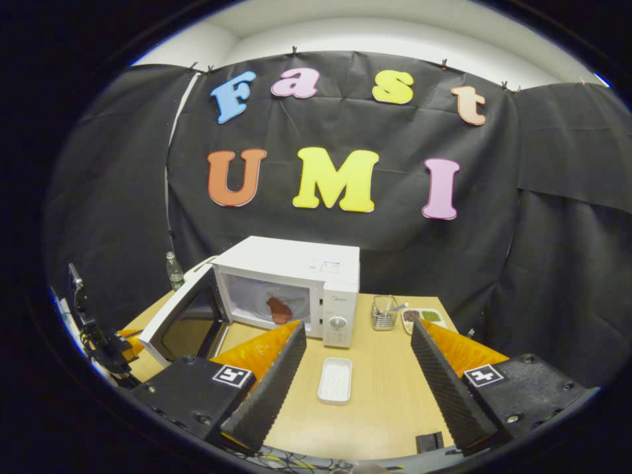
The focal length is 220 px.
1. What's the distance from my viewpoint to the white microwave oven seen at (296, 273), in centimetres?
Close to 51.1 centimetres.
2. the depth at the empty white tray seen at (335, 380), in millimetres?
398 millimetres or so.
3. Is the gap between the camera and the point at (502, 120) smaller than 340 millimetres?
No.
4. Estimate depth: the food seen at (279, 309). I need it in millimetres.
About 627 millimetres.
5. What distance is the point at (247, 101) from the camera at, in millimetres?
822 millimetres from the camera.
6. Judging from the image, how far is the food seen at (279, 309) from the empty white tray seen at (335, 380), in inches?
About 12.1 inches apart.
